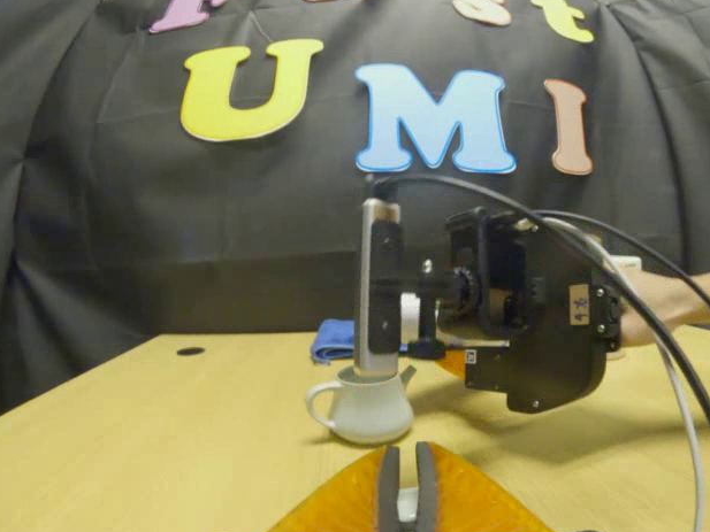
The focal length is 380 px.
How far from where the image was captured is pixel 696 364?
1.209 feet

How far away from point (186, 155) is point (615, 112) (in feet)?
3.922

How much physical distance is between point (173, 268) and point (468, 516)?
0.890 metres

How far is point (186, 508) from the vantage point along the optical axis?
0.217m

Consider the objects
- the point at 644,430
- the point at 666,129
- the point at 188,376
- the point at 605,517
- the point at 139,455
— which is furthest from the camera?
the point at 666,129

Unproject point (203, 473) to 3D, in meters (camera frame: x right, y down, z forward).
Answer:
(-0.152, 0.216, 0.274)

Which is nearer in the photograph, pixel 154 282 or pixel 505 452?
pixel 505 452

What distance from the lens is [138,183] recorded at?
804 mm

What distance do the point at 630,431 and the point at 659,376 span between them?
0.187m

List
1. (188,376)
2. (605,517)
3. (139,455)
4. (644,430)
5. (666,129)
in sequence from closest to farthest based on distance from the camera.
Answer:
1. (605,517)
2. (644,430)
3. (139,455)
4. (188,376)
5. (666,129)

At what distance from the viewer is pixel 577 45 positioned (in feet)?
2.697

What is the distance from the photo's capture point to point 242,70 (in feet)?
2.634

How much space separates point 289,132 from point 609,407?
0.861 meters

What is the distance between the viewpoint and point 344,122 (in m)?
0.815

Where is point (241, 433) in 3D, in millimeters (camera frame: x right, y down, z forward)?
(-134, 209, 360)

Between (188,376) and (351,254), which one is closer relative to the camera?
(188,376)

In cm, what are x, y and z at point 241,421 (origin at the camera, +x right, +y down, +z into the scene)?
(-14.3, 20.7, 39.2)

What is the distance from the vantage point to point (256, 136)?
80.5 centimetres

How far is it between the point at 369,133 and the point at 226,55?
19.14 inches

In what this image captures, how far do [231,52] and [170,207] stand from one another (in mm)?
498

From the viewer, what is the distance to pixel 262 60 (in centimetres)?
80.3

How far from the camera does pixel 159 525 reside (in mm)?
187
